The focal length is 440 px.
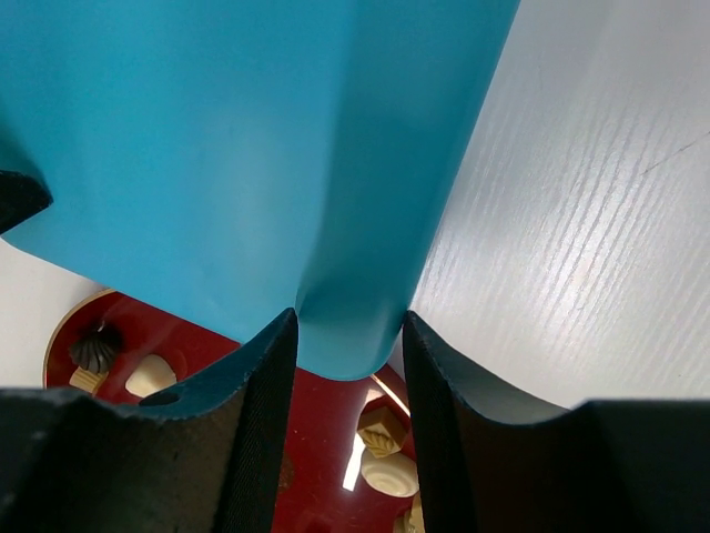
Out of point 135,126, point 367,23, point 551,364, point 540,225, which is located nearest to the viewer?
point 367,23

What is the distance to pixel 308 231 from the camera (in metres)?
0.140

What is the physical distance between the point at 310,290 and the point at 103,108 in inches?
3.63

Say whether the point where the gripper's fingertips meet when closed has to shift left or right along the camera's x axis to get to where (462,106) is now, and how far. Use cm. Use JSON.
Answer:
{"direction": "right", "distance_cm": 3.1}

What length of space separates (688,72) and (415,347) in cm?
14.0

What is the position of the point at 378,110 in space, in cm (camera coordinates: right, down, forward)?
(0.6, -4.3, 12.0)

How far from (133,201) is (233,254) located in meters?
0.042

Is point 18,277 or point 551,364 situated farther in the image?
point 18,277

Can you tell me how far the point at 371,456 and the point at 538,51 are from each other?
22.8cm

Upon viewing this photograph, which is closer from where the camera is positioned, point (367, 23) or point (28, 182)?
point (367, 23)

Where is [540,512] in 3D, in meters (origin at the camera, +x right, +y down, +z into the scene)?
(0.019, 0.025, 0.044)

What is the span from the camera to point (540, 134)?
173 millimetres

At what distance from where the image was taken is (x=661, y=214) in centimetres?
17.2

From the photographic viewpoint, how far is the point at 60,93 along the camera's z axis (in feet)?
0.481

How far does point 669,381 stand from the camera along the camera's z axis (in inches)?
7.87

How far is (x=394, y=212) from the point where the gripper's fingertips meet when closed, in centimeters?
4.1

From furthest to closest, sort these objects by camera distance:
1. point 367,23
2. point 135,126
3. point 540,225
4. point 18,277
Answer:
point 18,277 → point 540,225 → point 135,126 → point 367,23

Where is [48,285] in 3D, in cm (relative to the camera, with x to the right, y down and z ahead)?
(-21.3, 1.4, 29.7)

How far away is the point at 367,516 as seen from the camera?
0.972 ft

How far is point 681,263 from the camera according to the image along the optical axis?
178 mm

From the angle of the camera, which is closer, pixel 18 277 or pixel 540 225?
pixel 540 225

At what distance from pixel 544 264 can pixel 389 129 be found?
0.365ft

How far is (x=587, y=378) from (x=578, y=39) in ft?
0.496

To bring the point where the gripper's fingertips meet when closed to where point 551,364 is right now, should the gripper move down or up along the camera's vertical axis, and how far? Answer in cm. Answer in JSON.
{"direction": "down", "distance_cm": 3.1}

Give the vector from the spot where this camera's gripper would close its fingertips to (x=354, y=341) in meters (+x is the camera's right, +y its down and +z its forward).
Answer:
(0.002, 0.008, 0.003)

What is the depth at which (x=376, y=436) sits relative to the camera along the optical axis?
247 mm

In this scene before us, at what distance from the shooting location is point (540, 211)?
0.607 feet
